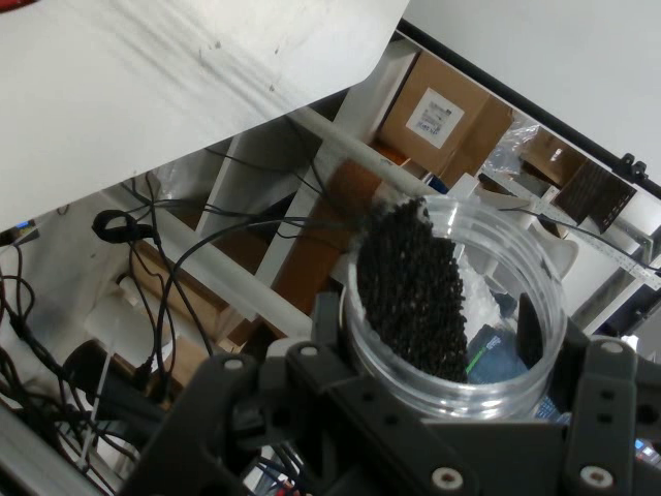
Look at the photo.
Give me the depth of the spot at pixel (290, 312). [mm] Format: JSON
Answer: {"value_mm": 890}
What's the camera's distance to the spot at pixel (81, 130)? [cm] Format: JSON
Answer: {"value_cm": 40.1}
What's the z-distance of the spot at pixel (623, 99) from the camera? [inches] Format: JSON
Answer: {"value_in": 33.3}
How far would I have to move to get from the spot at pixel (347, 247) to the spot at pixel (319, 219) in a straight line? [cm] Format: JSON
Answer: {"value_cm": 9.0}
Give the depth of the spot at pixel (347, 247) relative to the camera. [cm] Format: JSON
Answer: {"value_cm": 141.9}
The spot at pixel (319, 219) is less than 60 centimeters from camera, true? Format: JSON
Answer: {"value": false}
